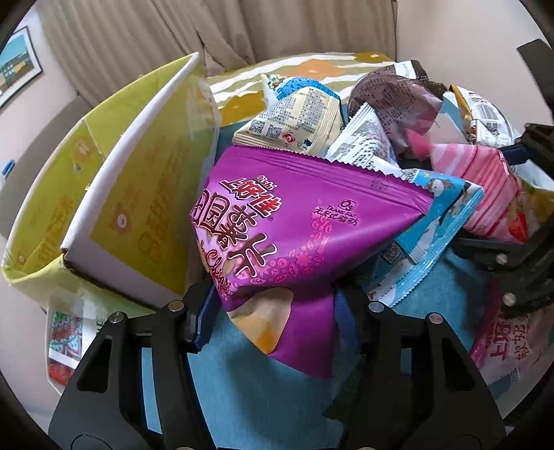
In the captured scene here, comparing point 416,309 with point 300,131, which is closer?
point 416,309

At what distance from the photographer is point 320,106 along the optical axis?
157mm

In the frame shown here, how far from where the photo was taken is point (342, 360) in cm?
10.8

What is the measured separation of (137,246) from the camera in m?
0.087

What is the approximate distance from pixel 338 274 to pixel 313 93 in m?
0.145

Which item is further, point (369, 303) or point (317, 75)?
point (317, 75)

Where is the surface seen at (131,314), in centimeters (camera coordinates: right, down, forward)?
(-7.4, 5.3, 8.1)

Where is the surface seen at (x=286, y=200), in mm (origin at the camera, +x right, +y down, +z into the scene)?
(4, -5, 90)

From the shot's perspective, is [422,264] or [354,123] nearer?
[422,264]

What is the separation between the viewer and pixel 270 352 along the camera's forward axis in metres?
0.084

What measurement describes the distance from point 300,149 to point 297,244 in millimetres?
107

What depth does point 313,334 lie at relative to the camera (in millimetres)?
87

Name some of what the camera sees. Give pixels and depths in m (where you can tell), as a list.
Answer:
- pink striped bag (484, 194)
- purple chip bag (277, 235): 0.080 m
- cream packet (294, 118): 0.155 m
- blue bird-print packet (439, 208)
- dark maroon packet (398, 104): 0.129 m
- yellow-green cardboard box (138, 194): 0.092 m

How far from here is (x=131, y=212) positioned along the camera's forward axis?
85mm

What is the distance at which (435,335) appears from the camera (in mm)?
50

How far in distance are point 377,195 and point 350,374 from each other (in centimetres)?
11.3

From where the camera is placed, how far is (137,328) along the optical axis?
0.061m
